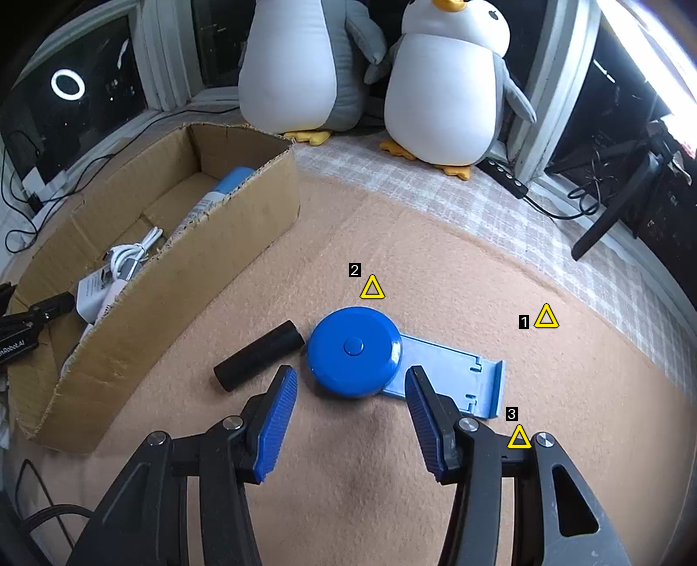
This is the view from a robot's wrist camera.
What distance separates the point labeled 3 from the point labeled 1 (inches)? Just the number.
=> 3.8
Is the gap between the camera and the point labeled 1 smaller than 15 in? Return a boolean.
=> true
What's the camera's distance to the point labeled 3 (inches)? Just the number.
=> 4.9
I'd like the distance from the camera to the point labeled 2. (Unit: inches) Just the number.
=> 6.9
